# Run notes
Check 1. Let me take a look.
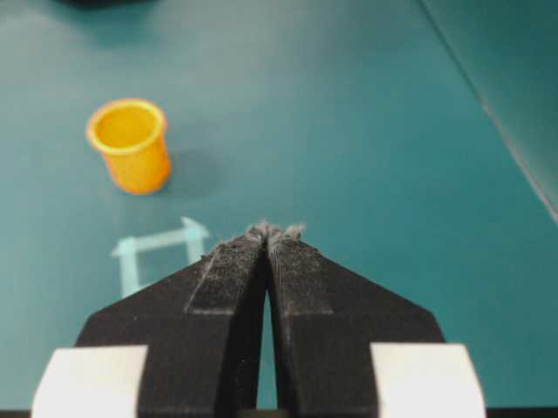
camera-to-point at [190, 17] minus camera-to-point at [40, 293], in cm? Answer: I'd say 19.2 centimetres.
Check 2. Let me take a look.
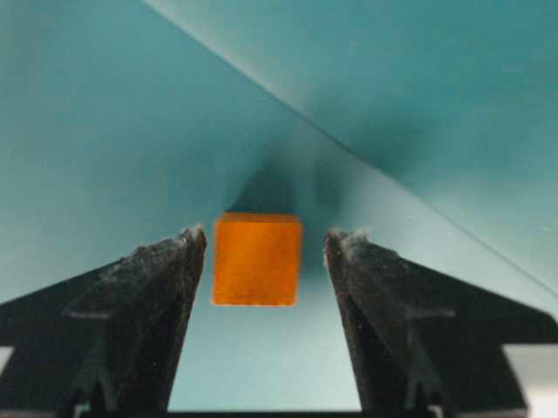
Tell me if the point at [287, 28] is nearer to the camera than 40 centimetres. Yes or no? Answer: Yes
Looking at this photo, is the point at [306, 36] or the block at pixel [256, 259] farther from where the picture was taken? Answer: The more distant is the point at [306, 36].
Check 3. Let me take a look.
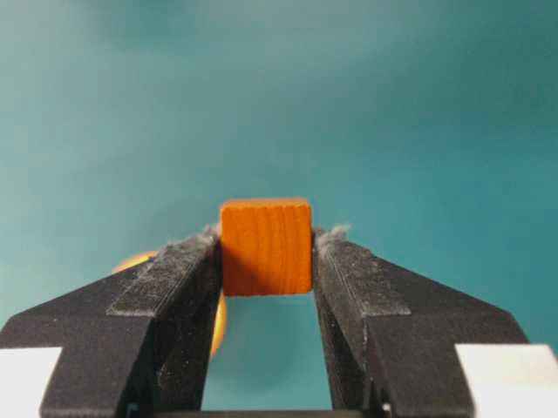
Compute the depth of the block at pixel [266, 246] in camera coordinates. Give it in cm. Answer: About 14.1 centimetres.
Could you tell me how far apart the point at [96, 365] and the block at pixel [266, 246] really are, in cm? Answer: About 6.9 centimetres apart.
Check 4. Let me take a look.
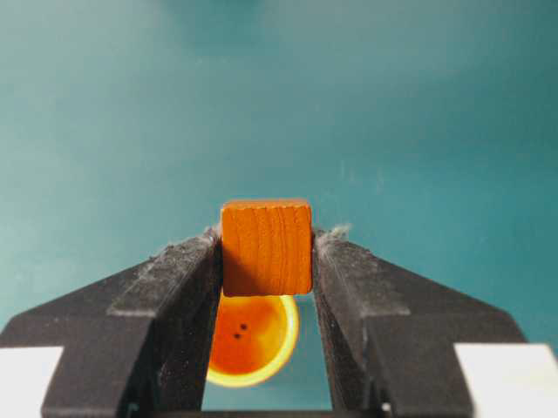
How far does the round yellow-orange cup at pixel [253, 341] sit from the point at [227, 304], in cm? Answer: It comes to 2.4 centimetres.
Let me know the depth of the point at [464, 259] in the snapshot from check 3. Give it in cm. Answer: Approximately 35.6 centimetres.
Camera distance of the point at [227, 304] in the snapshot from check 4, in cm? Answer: Estimated at 31.1 centimetres.
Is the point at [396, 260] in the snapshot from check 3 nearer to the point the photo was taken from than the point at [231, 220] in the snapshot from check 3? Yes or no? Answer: No
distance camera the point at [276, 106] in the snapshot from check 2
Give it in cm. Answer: That's 19.4 centimetres.
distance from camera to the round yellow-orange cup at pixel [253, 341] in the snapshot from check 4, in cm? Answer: Roughly 30.7 centimetres.
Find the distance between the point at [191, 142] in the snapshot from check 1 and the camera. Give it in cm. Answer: About 52.5 centimetres from the camera.
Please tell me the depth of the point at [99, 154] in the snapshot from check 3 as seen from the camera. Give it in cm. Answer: 36.7 centimetres.
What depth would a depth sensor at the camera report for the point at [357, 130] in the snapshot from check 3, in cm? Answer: Roughly 37.6 centimetres.
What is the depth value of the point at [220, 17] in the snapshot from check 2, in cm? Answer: Estimated at 18.9 centimetres.
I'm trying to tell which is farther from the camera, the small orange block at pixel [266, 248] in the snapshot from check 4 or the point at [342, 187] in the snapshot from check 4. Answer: Looks like the point at [342, 187] in the snapshot from check 4.
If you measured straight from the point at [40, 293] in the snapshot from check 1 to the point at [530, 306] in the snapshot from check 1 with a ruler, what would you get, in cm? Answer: About 37.3 centimetres.
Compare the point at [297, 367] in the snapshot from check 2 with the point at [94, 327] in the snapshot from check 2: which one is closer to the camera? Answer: The point at [94, 327] in the snapshot from check 2 is closer.
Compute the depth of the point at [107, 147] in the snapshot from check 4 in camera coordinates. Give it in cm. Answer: 36.9 centimetres from the camera.
